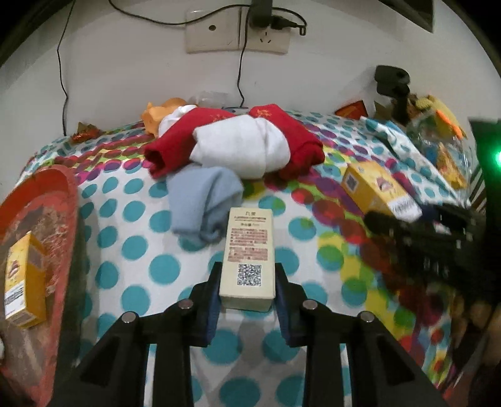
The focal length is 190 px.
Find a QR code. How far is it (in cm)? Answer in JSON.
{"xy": [249, 273], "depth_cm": 9.9}
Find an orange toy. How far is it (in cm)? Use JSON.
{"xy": [152, 116], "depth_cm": 21.3}
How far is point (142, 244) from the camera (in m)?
0.137
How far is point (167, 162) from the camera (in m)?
0.135
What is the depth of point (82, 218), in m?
0.147
